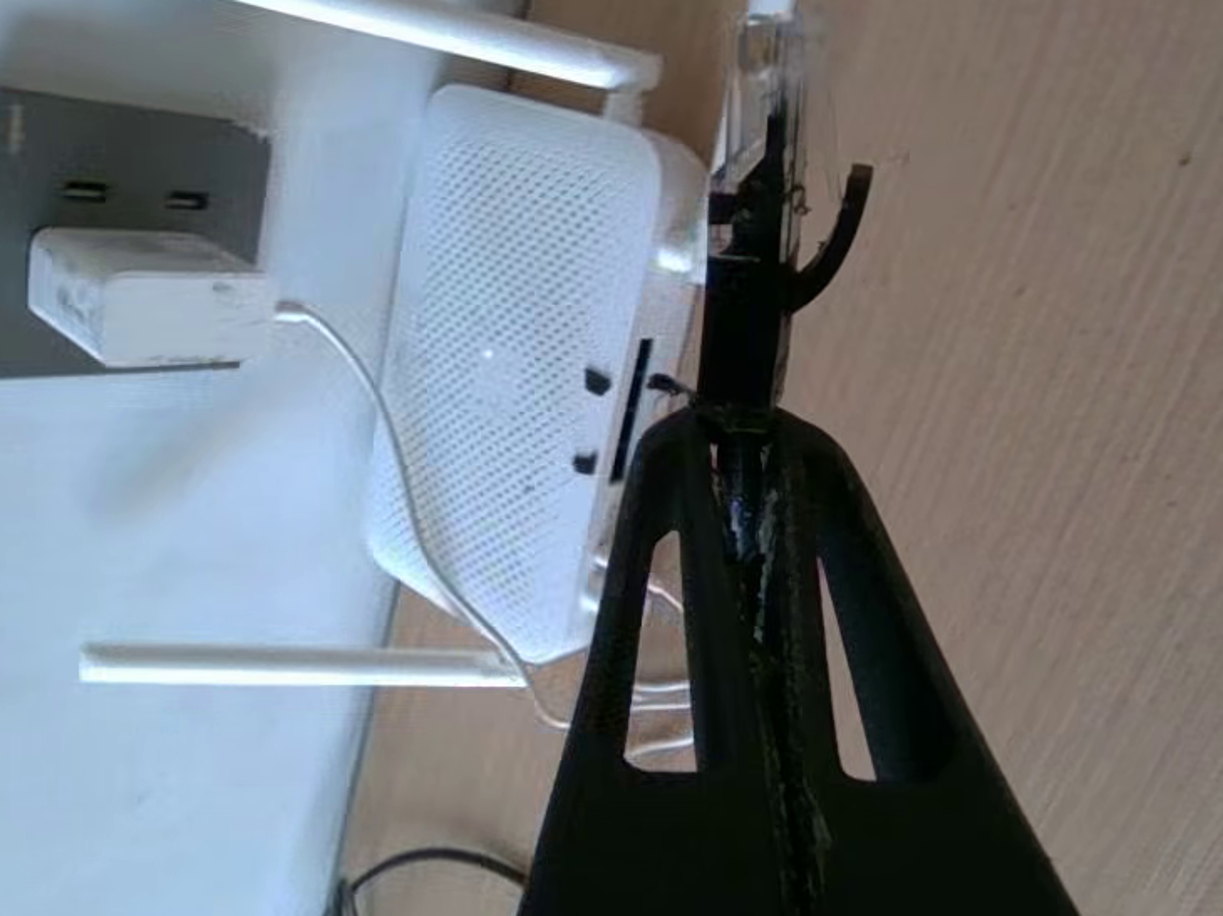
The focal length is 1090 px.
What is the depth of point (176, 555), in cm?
41.8
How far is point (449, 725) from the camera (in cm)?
52.4
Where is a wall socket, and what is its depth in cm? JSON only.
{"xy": [74, 178], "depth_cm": 31.9}
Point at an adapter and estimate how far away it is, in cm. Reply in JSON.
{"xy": [146, 300], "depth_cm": 30.7}
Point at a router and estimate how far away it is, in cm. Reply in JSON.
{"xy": [516, 362], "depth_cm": 39.3}
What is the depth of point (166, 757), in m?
0.46
